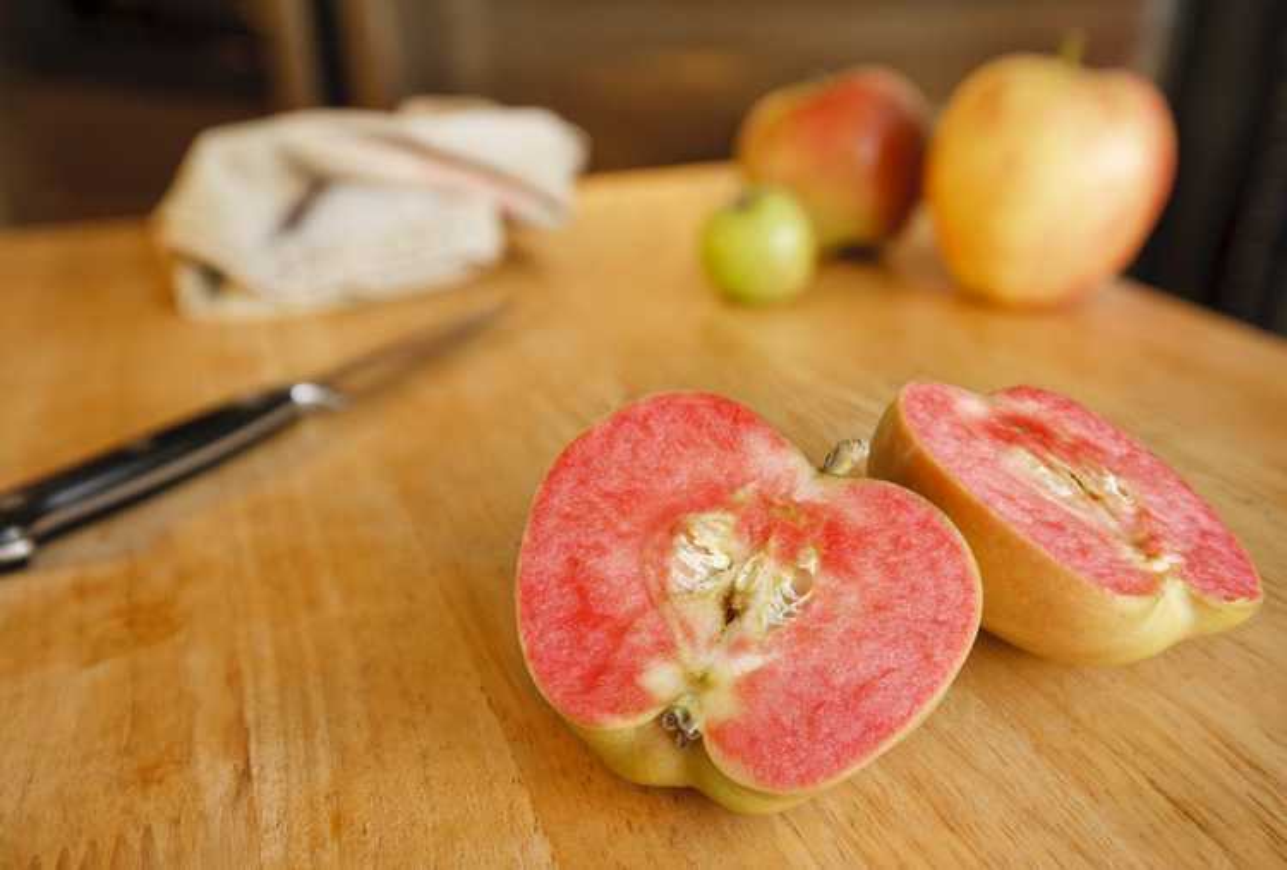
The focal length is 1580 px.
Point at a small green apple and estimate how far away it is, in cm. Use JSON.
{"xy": [761, 247], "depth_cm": 42.7}
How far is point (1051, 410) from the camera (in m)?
0.302
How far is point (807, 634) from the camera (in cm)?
26.2
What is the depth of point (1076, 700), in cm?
28.4
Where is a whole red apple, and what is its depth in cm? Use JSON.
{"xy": [1047, 177], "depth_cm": 40.6}
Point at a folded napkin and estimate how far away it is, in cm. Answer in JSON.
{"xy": [357, 205], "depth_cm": 45.6}
